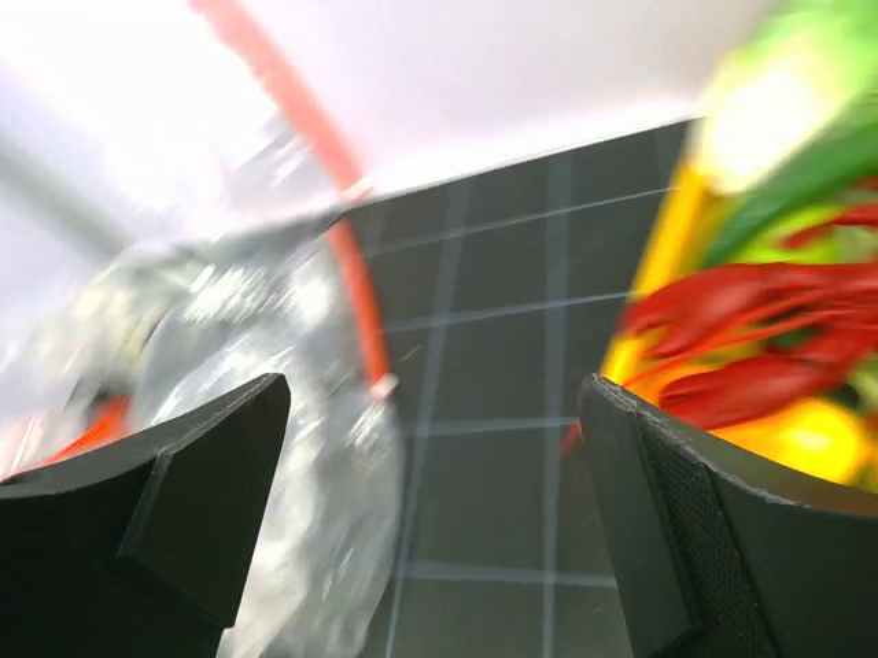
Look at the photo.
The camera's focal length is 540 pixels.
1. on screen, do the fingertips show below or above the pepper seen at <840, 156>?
Below.
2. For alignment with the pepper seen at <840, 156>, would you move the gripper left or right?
Right.
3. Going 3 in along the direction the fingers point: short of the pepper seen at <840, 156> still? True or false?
True.
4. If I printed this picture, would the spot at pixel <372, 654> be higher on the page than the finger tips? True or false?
False.
